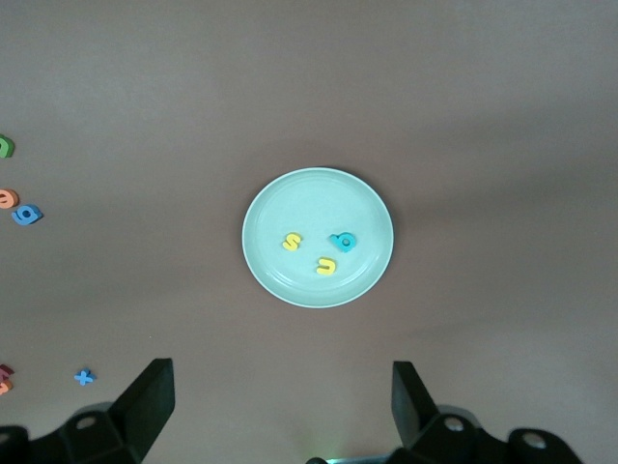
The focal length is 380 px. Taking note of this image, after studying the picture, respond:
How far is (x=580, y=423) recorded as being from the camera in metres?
0.62

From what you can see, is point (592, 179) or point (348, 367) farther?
point (348, 367)

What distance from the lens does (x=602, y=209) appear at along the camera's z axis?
491mm

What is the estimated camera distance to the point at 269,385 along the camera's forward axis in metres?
0.61

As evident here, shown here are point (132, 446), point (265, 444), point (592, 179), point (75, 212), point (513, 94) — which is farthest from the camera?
point (265, 444)

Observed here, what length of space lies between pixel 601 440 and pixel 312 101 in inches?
29.02

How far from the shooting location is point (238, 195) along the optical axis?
498mm

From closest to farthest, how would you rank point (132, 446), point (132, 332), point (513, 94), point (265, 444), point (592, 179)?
1. point (132, 446)
2. point (513, 94)
3. point (592, 179)
4. point (132, 332)
5. point (265, 444)

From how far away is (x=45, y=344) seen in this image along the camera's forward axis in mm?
593

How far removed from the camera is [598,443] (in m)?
0.64

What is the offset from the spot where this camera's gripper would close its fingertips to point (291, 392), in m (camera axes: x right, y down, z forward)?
(-0.023, 0.204, 0.453)

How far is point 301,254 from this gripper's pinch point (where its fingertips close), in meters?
0.36

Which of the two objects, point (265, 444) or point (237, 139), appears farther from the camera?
point (265, 444)

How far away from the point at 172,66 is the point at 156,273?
0.28m

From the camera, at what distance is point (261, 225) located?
19.92 inches

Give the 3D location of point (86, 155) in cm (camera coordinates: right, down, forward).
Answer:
(-29.3, -10.2, 48.3)

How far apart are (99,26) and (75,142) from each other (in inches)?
5.68

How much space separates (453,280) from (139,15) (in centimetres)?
52.3

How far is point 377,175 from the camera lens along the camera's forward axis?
48.4cm

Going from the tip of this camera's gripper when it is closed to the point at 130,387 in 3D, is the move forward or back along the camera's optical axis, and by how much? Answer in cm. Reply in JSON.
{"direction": "back", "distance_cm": 3.9}

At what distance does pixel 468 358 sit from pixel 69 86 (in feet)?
2.21

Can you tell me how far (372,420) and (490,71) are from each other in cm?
55.7

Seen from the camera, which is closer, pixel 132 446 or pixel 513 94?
pixel 132 446

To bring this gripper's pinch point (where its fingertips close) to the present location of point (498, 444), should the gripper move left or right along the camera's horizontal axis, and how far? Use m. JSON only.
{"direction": "right", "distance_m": 0.063}

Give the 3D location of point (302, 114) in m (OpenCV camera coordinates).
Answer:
(-0.011, -0.146, 0.458)

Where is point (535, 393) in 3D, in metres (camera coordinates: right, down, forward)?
(0.366, 0.262, 0.605)

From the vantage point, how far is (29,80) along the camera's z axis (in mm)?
452
